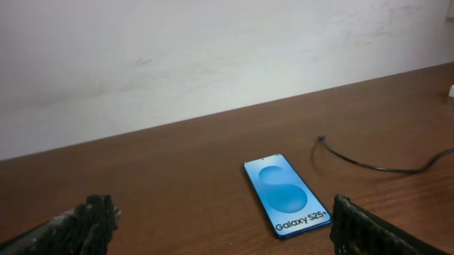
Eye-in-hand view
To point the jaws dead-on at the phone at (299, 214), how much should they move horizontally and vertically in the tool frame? right: 0.093 m and down: 0.159 m
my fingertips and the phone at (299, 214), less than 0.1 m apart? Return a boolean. false
